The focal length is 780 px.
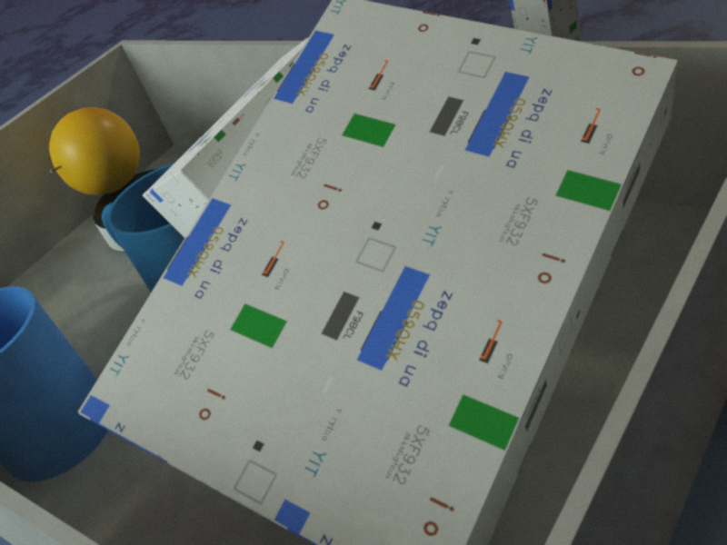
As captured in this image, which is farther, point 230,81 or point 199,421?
point 230,81

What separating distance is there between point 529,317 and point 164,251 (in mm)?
293

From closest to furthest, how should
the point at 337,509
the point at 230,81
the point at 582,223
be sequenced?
the point at 337,509 < the point at 582,223 < the point at 230,81

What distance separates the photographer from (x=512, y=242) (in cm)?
38.2

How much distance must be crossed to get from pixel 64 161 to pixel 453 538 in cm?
49.1

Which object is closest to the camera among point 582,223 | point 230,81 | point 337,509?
point 337,509

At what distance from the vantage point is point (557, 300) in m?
0.363

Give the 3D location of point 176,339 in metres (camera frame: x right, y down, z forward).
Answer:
(-0.098, 0.035, 0.411)

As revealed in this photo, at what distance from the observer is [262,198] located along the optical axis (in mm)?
436

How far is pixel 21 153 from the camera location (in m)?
0.699

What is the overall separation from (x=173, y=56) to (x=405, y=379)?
1.580 feet

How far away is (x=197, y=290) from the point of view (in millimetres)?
421

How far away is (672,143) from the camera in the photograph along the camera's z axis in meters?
0.495

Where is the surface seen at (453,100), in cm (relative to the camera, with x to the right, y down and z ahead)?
(4.9, -9.5, 43.0)

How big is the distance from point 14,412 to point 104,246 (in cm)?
26.6

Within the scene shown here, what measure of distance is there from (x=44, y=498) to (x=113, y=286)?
209 mm

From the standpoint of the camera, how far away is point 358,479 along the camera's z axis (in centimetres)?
35.2

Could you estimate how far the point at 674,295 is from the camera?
0.311 meters

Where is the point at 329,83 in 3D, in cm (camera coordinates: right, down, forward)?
(-2.0, -11.2, 46.0)

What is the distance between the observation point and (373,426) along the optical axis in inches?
14.19

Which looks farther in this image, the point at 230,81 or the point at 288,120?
the point at 230,81

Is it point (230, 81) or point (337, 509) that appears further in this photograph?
point (230, 81)

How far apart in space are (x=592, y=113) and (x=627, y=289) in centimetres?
13.1
